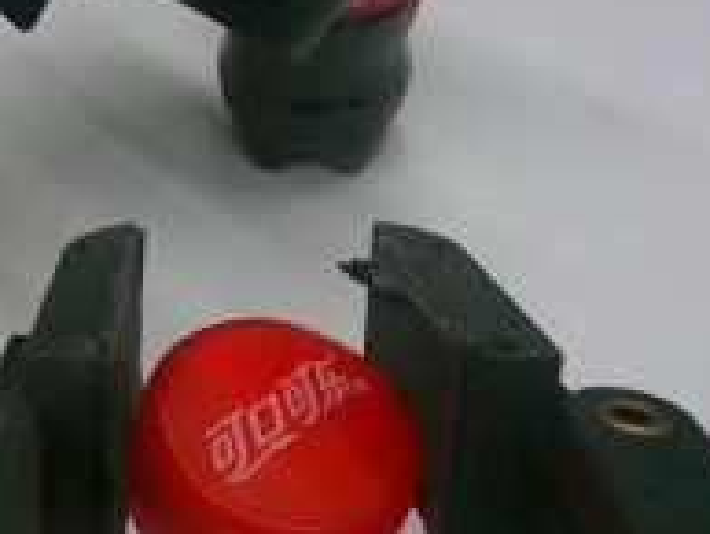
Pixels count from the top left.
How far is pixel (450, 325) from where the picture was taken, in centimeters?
Its depth is about 8.1 cm.
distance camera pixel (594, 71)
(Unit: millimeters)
Somewhere near 309 mm.
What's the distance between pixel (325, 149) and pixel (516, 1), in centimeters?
My estimate is 12.9 cm.
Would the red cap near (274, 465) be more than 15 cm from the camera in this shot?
nope
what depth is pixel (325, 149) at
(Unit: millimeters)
252 mm from the camera.
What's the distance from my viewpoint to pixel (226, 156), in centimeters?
Roughly 27.0 cm.
